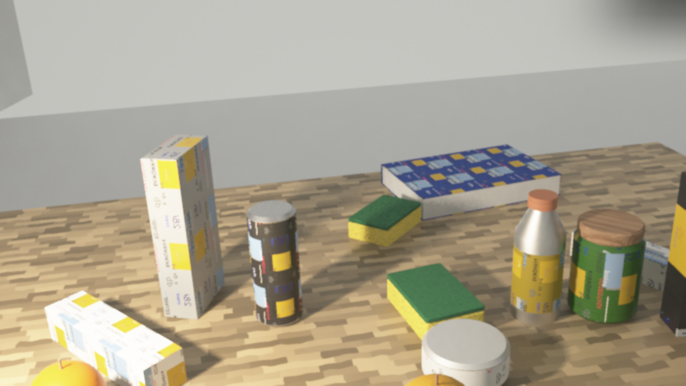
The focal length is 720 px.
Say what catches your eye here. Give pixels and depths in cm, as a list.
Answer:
- book (468, 180): 108.6 cm
- jar (606, 266): 74.5 cm
- can (467, 352): 67.9 cm
- box (115, 343): 70.6 cm

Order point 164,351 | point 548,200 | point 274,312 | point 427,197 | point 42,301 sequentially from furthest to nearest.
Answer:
point 427,197
point 42,301
point 274,312
point 548,200
point 164,351

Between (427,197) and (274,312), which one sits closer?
(274,312)

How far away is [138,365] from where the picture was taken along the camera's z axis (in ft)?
2.199

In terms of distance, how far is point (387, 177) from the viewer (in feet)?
3.782

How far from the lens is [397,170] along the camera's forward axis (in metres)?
1.137

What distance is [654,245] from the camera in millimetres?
867

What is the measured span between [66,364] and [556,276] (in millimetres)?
493

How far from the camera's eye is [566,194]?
3.643ft

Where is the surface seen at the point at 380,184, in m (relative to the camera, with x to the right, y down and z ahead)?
(0.061, -0.013, 1.175)

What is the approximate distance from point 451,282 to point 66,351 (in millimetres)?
426

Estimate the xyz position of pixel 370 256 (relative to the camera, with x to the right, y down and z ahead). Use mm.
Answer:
(36, 84, 942)

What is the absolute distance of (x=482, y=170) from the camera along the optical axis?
3.684 feet

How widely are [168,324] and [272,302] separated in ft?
0.420

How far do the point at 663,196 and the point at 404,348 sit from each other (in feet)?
1.851

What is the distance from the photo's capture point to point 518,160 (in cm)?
115.8

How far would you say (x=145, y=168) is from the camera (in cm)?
75.4

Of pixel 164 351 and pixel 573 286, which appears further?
pixel 573 286
